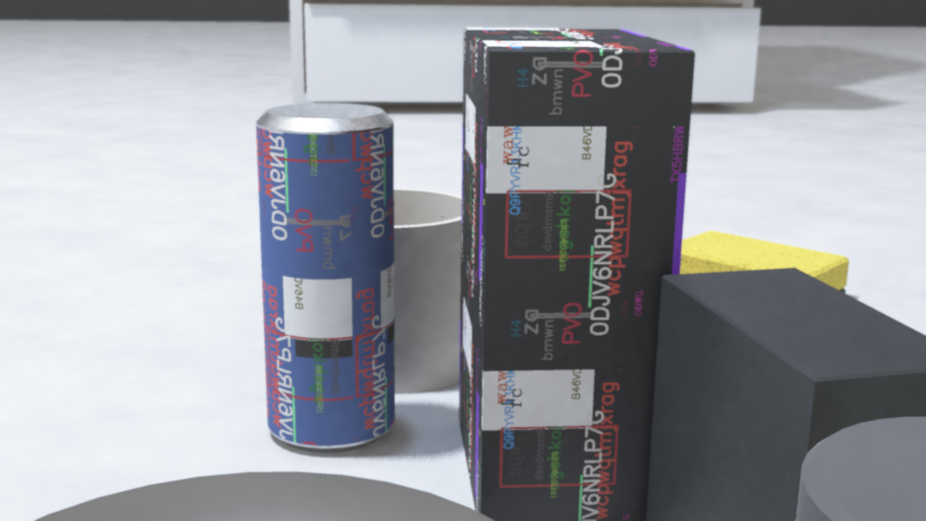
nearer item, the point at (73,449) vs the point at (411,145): point at (73,449)
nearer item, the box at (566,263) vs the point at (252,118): box at (566,263)
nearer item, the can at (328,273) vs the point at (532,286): point at (532,286)
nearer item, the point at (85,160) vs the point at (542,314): point at (542,314)
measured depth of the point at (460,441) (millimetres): 447
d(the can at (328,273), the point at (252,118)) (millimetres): 947
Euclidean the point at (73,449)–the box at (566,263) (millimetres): 222
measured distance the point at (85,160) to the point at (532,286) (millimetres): 796
